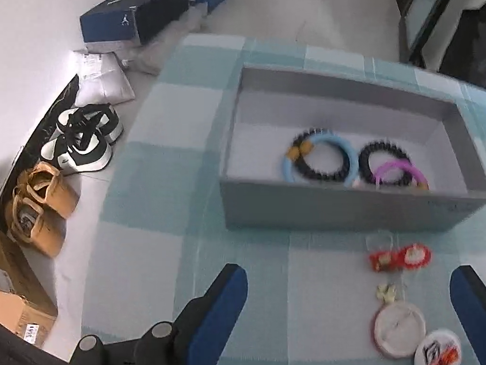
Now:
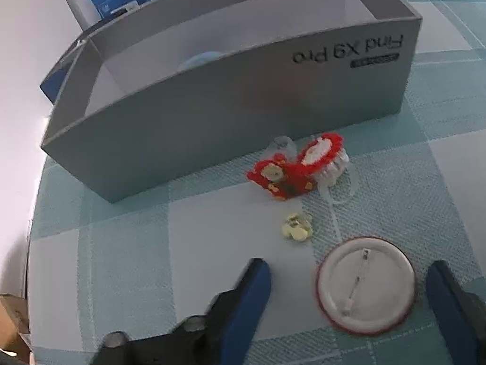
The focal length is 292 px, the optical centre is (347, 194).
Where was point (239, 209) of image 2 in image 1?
[347, 271]
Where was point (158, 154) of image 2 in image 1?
[306, 217]
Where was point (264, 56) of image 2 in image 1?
[417, 197]
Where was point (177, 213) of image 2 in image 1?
[298, 259]
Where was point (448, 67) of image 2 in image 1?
hidden
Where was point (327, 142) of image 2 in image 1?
[422, 252]
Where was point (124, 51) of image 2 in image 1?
[265, 94]
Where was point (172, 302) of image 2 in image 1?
[287, 324]
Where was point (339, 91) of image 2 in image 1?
[431, 218]
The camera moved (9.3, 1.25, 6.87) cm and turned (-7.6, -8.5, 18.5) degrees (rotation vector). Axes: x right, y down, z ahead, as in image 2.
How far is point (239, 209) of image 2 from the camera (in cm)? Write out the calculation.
In image 1: (347, 271)
Lens distortion: too large to triangulate
Estimated depth ≈ 13.2 cm
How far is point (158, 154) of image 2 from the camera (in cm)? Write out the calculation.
In image 1: (306, 217)
Lens distortion: too large to triangulate
Estimated depth ≈ 11.7 cm
